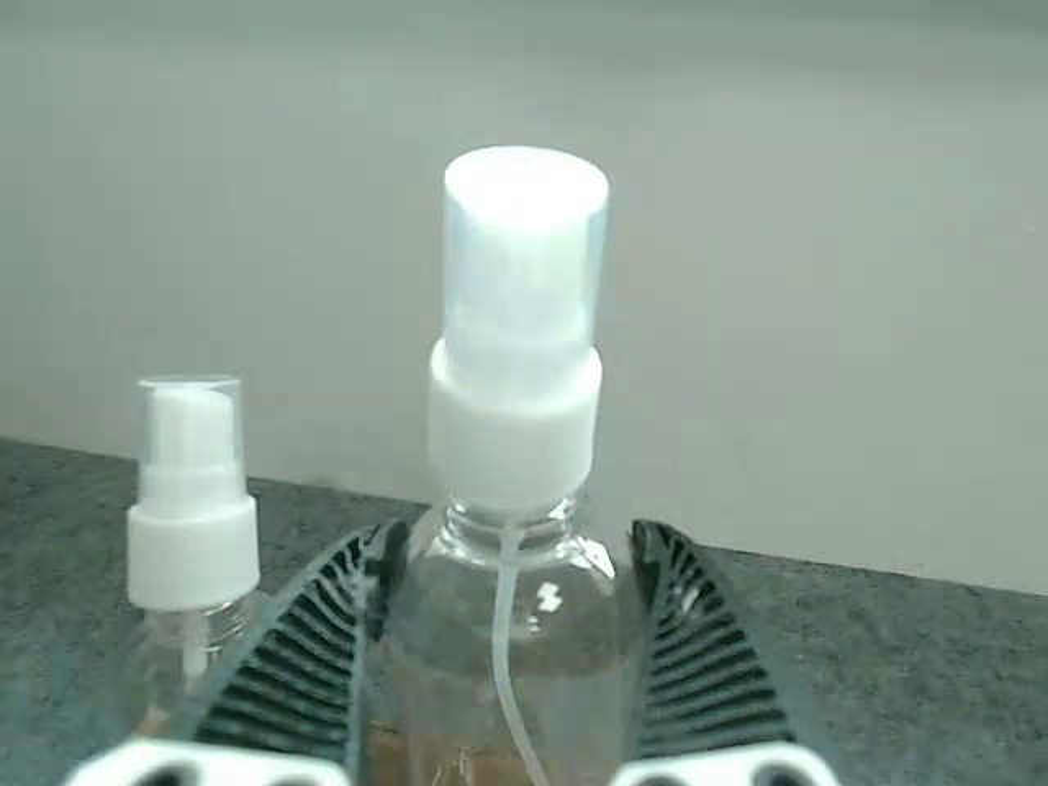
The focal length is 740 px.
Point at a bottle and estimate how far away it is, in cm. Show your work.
Location: (194, 519)
Edge pixels: (127, 552), (258, 560)
Span in pixels = √((258 − 127)² + (560 − 552)²) = 131 px
True span ≈ 2.5 cm
Distance = focal length × true span / span in pixels = 740 × 2.5 / 131 = 14.1 cm
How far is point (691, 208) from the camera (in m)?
0.287
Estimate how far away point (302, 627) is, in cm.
9.5
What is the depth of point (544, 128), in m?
0.287
